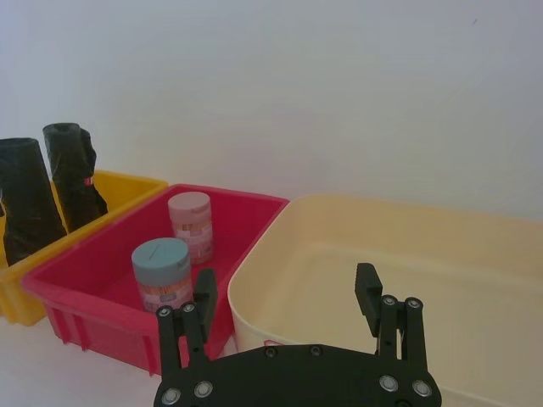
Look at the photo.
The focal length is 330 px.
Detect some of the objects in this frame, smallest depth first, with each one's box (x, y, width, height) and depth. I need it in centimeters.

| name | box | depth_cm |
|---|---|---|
| jar with blue lid | [132, 237, 61, 75] | 27.7 |
| red plastic bin | [23, 185, 265, 189] | 34.7 |
| black plastic bag roll | [0, 138, 66, 127] | 35.7 |
| jar with pink lid | [168, 192, 45, 73] | 37.8 |
| beige plastic bin | [228, 195, 315, 212] | 38.8 |
| black plastic bag roll | [43, 123, 64, 108] | 40.2 |
| yellow plastic bin | [0, 171, 167, 155] | 50.9 |

